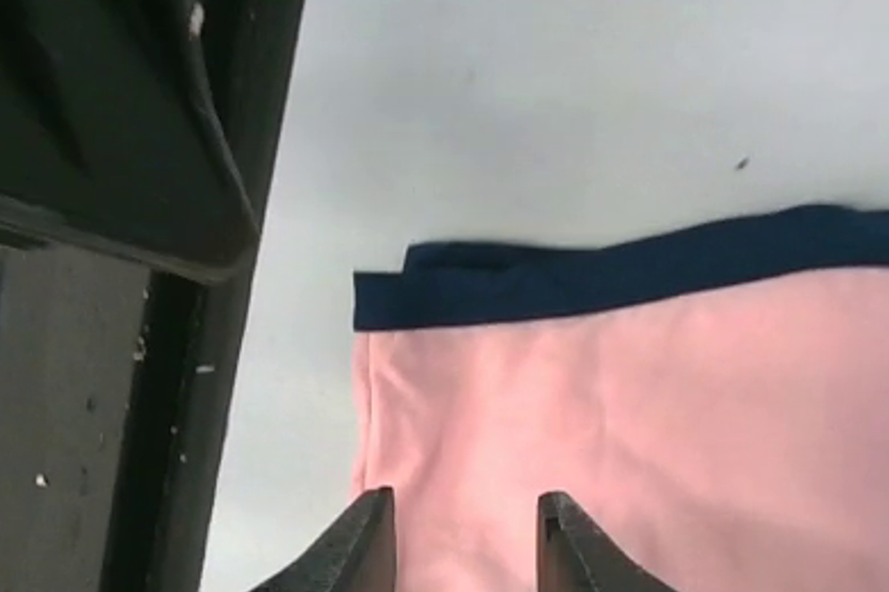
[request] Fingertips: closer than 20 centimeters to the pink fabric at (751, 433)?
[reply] Yes.
